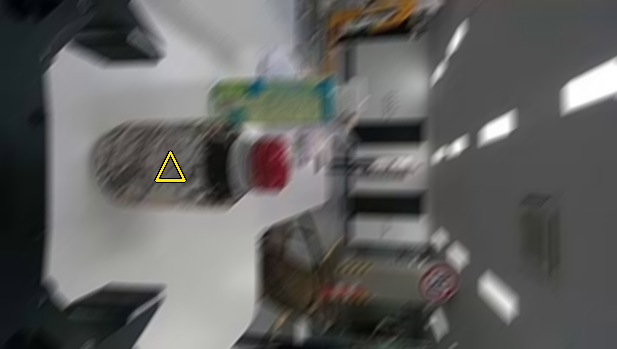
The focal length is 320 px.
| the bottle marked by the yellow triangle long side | 13 centimeters |
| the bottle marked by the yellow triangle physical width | 6 centimeters |
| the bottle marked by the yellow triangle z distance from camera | 21 centimeters |
